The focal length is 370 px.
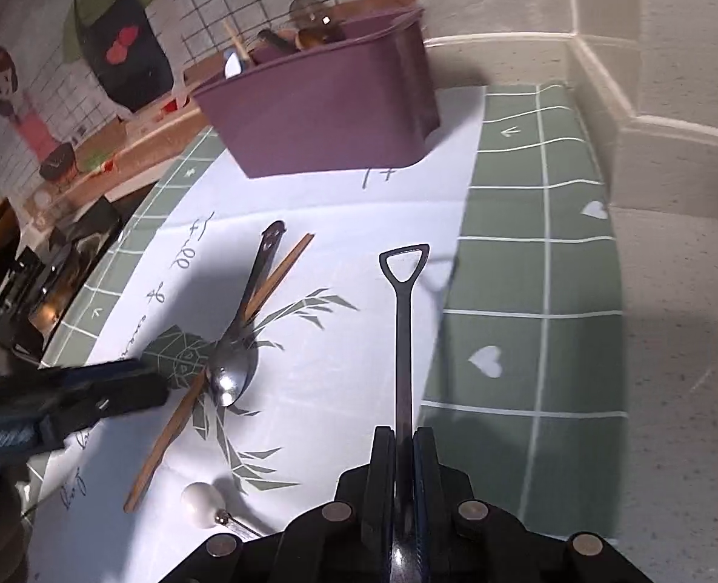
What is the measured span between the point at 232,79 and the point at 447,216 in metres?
0.192

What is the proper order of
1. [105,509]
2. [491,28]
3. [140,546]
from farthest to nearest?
[491,28]
[105,509]
[140,546]

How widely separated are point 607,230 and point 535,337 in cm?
7.6

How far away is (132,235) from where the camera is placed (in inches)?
13.83

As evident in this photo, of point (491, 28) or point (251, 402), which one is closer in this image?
point (251, 402)

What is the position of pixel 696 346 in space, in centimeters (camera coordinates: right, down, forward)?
(15.1, 1.9, 11.5)

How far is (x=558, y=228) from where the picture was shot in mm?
176

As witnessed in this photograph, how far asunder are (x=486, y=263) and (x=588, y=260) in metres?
0.052

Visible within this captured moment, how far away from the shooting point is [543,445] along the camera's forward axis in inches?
4.52

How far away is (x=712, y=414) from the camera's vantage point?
0.095 meters

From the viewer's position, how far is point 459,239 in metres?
0.197

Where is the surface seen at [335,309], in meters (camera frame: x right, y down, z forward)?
(-0.012, 0.010, 0.197)

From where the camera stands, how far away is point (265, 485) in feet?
0.483

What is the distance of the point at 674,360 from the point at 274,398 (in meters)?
0.190

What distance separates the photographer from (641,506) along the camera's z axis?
0.089 metres

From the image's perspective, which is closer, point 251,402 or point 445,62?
point 251,402

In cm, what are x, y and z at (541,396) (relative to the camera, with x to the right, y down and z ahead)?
(7.1, 4.0, 12.7)

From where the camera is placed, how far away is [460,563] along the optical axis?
5.9cm

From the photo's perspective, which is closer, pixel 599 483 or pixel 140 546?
pixel 599 483

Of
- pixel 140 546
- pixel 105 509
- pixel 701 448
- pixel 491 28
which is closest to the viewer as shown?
pixel 701 448

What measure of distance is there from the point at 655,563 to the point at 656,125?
20.8cm

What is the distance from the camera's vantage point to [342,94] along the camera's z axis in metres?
0.226

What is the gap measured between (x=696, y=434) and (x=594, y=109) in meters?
0.208
